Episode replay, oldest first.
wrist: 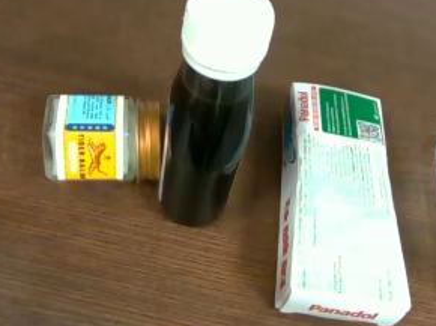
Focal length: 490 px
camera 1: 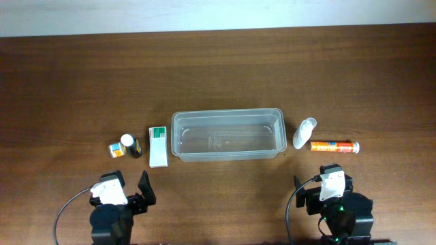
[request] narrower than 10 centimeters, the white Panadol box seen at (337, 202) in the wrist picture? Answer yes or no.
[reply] Yes.
